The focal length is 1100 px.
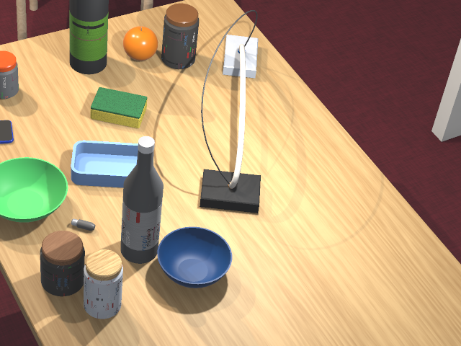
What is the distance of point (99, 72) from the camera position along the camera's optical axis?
2.596 meters

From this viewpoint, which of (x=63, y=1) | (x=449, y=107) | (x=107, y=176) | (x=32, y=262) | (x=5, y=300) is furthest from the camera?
(x=63, y=1)

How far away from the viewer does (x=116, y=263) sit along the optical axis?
2.024 m

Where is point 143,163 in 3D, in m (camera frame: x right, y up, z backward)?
(-0.160, 0.018, -2.030)

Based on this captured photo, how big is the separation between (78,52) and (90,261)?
69.2 centimetres

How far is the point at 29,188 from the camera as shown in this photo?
7.559 ft

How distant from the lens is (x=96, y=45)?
253.3cm

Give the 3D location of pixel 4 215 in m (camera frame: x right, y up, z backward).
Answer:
(-0.449, -0.085, -2.182)

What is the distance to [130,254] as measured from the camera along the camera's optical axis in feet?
7.161

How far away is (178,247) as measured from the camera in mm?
2213

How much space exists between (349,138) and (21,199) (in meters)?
0.759

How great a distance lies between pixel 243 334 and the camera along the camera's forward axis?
2101mm

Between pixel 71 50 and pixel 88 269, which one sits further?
pixel 71 50

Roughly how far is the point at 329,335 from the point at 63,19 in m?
1.985

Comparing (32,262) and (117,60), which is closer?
(32,262)

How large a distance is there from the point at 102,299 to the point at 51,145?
495 mm

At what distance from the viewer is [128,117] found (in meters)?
2.454

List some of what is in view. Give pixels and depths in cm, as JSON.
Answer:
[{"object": "jar", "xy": [103, 284], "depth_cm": 201.2}, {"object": "bowl", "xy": [194, 256], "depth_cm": 221.8}]
